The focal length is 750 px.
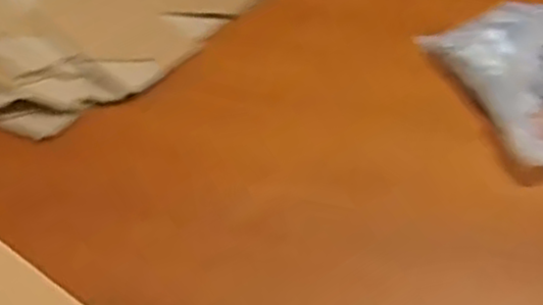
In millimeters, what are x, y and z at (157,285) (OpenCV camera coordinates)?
(-117, 138, 804)

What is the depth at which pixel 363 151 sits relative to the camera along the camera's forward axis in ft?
2.783

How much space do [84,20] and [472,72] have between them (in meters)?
0.519

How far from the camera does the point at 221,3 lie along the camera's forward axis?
1.098 m

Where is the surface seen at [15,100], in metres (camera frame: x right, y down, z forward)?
(-0.304, -0.063, 0.938)

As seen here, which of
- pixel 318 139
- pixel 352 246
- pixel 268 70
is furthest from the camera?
pixel 268 70

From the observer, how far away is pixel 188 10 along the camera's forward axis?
107.6 cm

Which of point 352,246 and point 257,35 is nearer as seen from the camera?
point 352,246

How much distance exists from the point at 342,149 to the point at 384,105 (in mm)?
104

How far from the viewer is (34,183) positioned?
0.864 m

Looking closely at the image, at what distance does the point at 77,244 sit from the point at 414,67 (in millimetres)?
472

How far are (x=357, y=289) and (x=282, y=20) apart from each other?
442 millimetres

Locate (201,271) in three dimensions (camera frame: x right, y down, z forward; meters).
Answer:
(-0.071, 0.125, 0.801)

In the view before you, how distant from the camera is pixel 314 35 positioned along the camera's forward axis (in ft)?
3.365

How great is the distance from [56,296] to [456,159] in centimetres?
53.5

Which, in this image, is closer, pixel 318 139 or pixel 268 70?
pixel 318 139

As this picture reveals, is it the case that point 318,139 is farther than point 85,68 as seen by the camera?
No

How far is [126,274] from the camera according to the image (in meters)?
0.808

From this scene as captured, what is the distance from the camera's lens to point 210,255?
0.800 metres

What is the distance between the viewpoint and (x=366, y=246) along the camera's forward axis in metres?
0.767

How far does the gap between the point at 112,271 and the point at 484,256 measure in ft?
1.277

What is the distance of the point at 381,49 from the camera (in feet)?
3.291

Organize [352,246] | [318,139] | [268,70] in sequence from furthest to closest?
[268,70] > [318,139] > [352,246]
